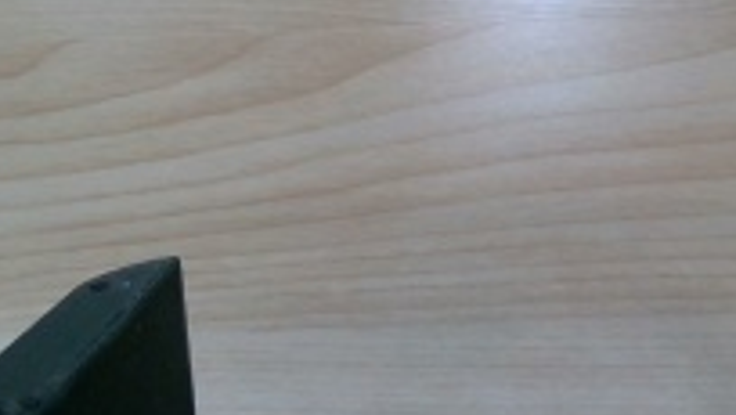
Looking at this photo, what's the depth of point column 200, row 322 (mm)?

Somewhere near 153 mm.

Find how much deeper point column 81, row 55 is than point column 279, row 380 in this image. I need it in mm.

It's 64 mm deeper.

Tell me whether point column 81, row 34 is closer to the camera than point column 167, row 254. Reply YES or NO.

NO

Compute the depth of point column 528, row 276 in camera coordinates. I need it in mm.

Approximately 149 mm.

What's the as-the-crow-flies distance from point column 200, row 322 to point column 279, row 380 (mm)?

Best guess: 21 mm.

